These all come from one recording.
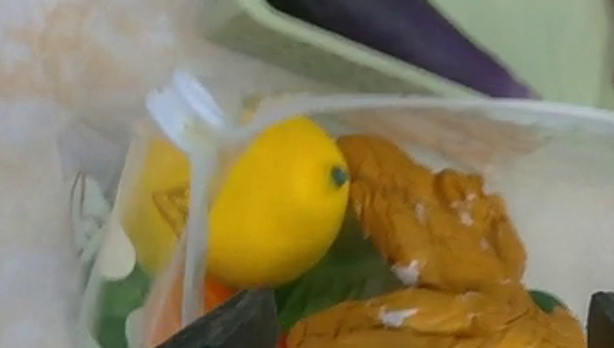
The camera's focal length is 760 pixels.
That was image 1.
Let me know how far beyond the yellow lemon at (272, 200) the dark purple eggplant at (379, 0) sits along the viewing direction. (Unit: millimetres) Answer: Something like 113 millimetres.
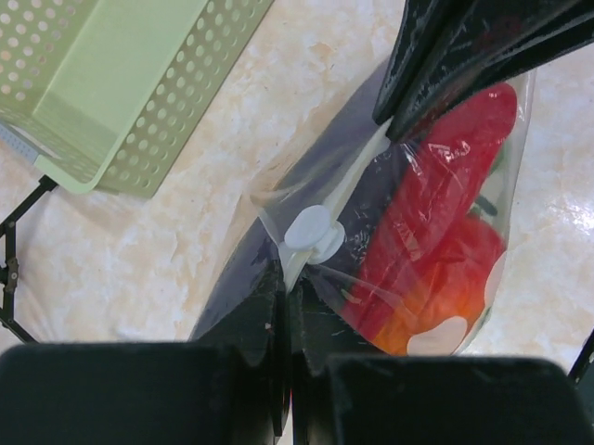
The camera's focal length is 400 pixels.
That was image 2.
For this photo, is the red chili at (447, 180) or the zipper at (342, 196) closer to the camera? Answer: The zipper sits closer.
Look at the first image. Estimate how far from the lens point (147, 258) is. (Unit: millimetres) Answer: Its depth is about 240 millimetres.
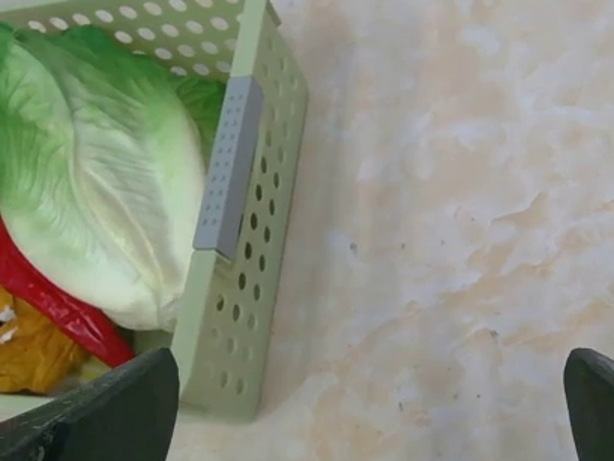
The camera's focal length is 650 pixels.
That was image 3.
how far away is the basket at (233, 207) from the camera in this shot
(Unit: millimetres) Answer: Somewhere near 265 millimetres.
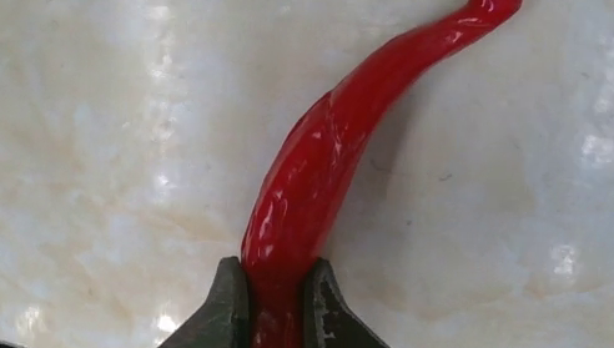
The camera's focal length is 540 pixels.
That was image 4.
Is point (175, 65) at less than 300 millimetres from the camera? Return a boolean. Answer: True
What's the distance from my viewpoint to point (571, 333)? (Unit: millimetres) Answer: It's 142 millimetres away.
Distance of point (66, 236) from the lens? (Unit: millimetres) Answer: Looks like 174 millimetres.
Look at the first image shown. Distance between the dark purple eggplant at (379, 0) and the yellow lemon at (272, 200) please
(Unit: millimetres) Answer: Around 146 millimetres.
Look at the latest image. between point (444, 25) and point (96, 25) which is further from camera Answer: Point (96, 25) is the farther one.
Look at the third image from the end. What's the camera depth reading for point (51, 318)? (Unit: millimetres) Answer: Approximately 385 millimetres.
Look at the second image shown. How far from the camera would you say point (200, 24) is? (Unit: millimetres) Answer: That's 304 millimetres.
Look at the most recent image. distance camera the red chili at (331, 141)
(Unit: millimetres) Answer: About 122 millimetres.
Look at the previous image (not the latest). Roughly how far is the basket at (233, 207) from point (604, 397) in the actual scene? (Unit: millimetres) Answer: They're about 177 millimetres apart.
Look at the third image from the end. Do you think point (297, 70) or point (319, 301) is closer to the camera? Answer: Point (319, 301), by the look of it.
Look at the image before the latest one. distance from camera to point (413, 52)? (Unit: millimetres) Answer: Close to 363 millimetres.
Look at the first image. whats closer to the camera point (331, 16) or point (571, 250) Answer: Point (331, 16) is in front.
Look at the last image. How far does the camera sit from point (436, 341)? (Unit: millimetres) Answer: Point (436, 341) sits about 152 millimetres away.
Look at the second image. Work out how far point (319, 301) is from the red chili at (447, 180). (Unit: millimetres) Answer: Close to 82 millimetres.
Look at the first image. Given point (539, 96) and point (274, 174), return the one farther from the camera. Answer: Point (539, 96) is the more distant one.
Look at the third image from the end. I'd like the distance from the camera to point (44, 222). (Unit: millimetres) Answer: Point (44, 222) sits about 405 millimetres away.
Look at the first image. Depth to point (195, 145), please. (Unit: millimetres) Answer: It's 228 millimetres away.
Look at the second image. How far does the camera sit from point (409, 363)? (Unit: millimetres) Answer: Estimated at 33 millimetres.
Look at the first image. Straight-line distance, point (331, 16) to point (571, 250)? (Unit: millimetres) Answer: About 219 millimetres, straight-line.
